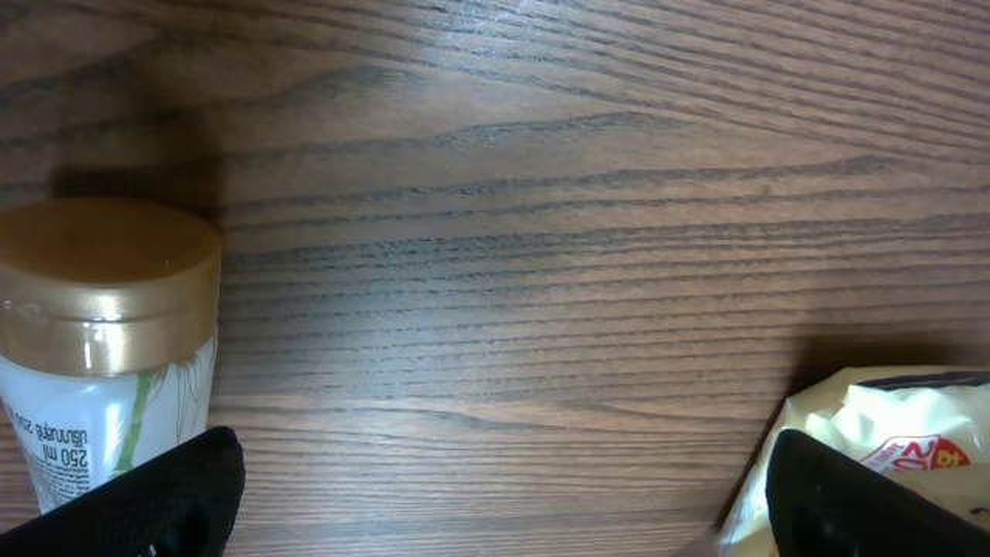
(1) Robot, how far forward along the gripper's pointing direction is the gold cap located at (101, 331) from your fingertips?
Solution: 24 millimetres
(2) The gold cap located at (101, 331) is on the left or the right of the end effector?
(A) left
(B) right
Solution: (A)
